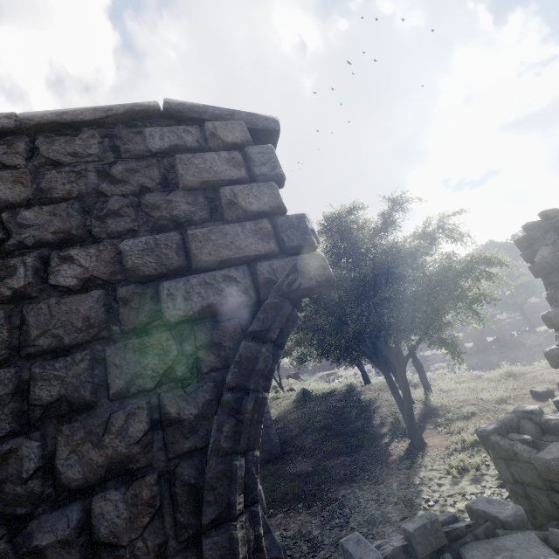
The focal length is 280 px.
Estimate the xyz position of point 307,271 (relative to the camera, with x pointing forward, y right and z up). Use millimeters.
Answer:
(2322, 229, 69)

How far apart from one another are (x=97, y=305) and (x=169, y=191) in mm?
1134

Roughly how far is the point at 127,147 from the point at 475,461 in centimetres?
1178

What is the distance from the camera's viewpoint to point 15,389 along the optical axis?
5.53 ft

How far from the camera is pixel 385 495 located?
8.45m

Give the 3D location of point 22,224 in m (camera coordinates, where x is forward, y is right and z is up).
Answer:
(2.14, -1.97, 0.42)

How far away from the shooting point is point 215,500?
1.55 m

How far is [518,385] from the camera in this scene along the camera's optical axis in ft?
44.8

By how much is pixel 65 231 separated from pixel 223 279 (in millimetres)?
1291

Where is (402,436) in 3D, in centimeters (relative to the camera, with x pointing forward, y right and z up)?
(1199, 527, -673)

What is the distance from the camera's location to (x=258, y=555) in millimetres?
1631

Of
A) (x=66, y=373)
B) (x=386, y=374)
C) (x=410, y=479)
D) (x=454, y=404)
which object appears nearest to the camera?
(x=66, y=373)

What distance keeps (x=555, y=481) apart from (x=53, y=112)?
28.0ft

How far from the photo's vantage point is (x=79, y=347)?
1.84m

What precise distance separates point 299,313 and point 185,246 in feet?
3.54

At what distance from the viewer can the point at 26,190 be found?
2271 millimetres

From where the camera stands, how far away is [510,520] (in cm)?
436

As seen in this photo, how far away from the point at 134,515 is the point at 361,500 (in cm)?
944

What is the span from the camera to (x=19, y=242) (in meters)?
2.08

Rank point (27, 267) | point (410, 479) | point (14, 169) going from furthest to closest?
point (410, 479) > point (14, 169) > point (27, 267)

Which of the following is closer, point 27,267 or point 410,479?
point 27,267

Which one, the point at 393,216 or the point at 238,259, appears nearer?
the point at 238,259

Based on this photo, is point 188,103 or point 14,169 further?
point 188,103
